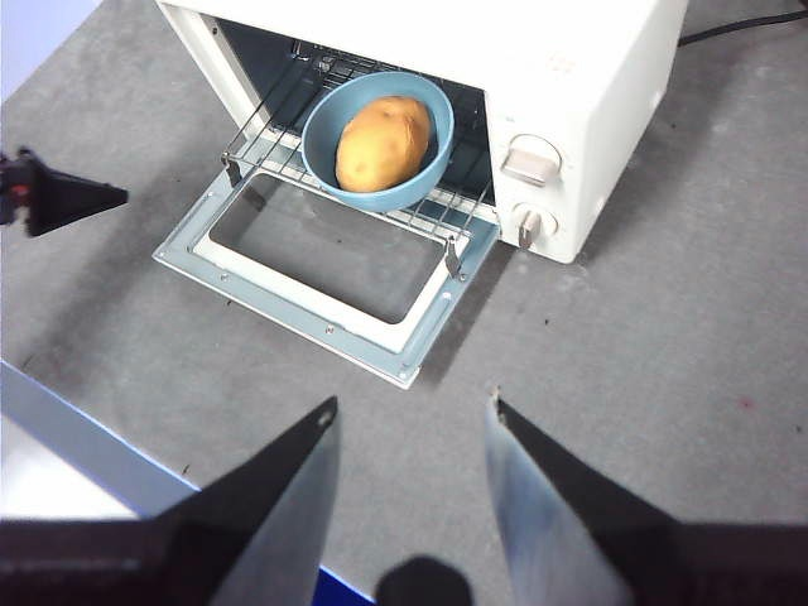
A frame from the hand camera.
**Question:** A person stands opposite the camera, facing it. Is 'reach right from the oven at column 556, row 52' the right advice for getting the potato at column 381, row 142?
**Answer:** yes

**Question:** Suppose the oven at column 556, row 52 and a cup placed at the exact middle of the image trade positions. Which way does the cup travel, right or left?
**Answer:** right

